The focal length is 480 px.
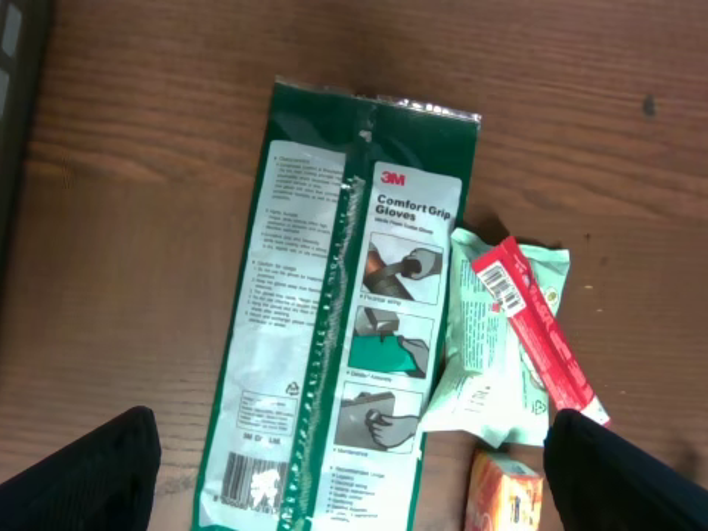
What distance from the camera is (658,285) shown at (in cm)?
33.8

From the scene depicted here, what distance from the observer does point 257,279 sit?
0.973 ft

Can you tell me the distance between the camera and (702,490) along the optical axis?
6.2cm

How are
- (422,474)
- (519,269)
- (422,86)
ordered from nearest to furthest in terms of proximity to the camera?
(519,269)
(422,474)
(422,86)

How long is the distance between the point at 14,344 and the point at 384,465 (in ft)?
0.788

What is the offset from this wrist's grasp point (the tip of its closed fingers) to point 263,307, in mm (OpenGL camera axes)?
(-54, 8, -199)

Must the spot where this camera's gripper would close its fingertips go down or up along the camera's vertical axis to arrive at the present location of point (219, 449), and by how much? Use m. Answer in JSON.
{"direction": "down", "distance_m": 0.076}

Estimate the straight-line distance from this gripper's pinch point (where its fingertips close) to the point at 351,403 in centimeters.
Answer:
20.6

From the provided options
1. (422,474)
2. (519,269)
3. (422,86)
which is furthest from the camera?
(422,86)

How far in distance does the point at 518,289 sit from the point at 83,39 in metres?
0.321

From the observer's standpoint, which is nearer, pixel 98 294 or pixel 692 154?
pixel 98 294

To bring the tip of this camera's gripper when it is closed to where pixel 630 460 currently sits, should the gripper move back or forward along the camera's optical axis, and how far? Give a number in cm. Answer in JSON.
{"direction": "back", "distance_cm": 2.6}

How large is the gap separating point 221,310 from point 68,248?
10.4 centimetres

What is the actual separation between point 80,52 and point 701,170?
44.0 centimetres

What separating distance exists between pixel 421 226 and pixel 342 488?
0.556 ft

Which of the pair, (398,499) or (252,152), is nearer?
(398,499)

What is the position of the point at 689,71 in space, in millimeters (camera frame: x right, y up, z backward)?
(249, 144, -355)

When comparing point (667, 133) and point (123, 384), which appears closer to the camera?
point (123, 384)

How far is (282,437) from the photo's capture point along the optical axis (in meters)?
0.287

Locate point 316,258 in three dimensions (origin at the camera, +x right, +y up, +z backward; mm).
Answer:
(-24, 4, -300)

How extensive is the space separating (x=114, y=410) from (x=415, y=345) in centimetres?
19.2

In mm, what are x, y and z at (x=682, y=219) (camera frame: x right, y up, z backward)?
(236, 33, -344)

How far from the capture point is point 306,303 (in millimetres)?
297

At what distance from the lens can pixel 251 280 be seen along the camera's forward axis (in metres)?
0.297

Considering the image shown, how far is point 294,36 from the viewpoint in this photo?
325 mm

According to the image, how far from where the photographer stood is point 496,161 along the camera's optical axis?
33.3cm

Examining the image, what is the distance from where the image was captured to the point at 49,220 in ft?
0.980
